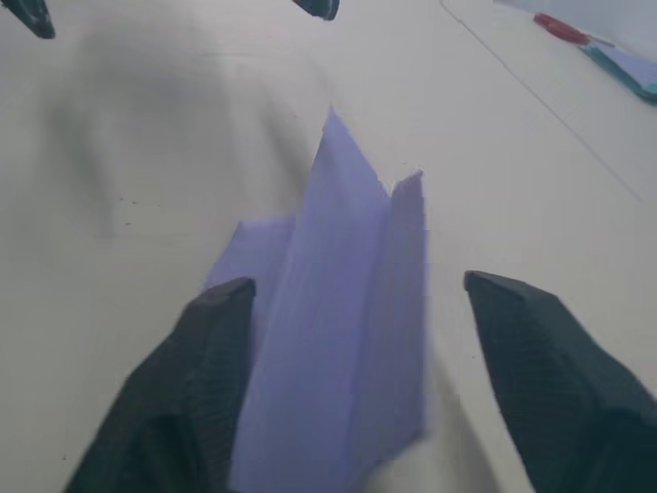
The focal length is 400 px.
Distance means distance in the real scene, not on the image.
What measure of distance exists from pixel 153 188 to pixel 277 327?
3.13 inches

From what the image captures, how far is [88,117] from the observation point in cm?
16.6

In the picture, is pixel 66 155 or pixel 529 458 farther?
pixel 66 155

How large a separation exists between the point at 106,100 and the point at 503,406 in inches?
7.53

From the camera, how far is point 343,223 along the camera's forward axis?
15.2 centimetres

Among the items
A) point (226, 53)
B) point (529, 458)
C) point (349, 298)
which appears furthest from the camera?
point (226, 53)

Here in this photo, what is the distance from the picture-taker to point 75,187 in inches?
5.53

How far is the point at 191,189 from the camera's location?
0.157 metres

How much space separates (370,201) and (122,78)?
0.134m

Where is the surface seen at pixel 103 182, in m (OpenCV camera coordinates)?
(-0.083, -0.022, 0.146)

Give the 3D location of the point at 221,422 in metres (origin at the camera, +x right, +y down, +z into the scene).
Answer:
(-0.019, 0.032, 0.070)

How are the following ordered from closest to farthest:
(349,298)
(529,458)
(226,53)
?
(529,458)
(349,298)
(226,53)

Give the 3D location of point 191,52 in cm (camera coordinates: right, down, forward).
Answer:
(-7.8, -10.8, 22.5)

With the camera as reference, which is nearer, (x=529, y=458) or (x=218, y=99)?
(x=529, y=458)

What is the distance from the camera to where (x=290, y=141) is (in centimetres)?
19.4

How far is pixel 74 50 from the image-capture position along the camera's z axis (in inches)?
7.64

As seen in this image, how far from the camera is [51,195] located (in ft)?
0.444

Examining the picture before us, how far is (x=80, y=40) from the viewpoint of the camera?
0.202 meters

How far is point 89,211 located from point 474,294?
125mm

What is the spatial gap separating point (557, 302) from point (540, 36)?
53.1cm

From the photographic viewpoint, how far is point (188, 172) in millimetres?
163

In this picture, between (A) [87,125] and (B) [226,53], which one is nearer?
(A) [87,125]

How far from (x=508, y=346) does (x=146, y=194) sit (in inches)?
5.12
